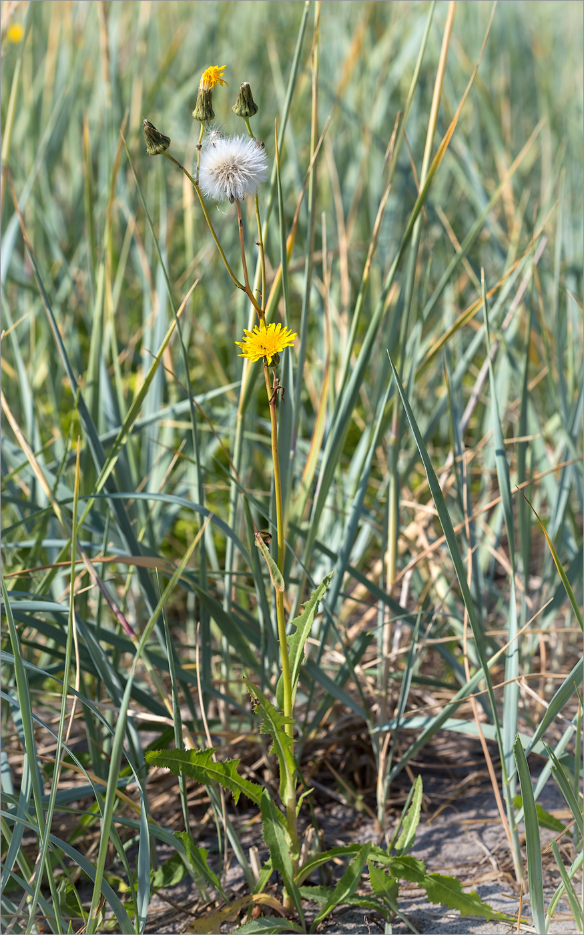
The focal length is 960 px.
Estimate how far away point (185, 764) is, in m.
0.65
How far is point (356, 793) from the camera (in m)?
0.85
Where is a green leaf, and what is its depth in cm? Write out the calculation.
Location: (532, 839)
Edge pixels: (518, 736), (541, 934)
Size in pixels = √((541 − 518)² + (934 − 736)²) = 199 px
Actual size ≈ 12.6 cm
Depth = focal length × actual size ÷ size in pixels = 960 × 12.6 ÷ 199 = 60.8 cm
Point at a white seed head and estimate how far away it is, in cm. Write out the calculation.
Location: (231, 167)
Edge pixels: (200, 185), (264, 149)
Size in pixels = √((264 − 200)² + (185 − 149)²) = 73 px
Actual size ≈ 4.3 cm
Depth = focal length × actual size ÷ size in pixels = 960 × 4.3 ÷ 73 = 56.5 cm
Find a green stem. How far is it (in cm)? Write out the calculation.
Location: (278, 610)
Edge pixels: (263, 362), (297, 849)
Size in pixels = √((297 − 263)² + (849 − 362)²) = 488 px
Actual size ≈ 33.8 cm
Depth = focal length × actual size ÷ size in pixels = 960 × 33.8 ÷ 488 = 66.5 cm
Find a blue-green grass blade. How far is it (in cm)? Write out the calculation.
Location: (454, 551)
Edge pixels: (390, 358), (502, 757)
Size in pixels = √((502 − 390)² + (757 − 358)²) = 414 px
Actual size ≈ 27.0 cm
Depth = focal length × actual size ÷ size in pixels = 960 × 27.0 ÷ 414 = 62.6 cm
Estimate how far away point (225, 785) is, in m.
0.67
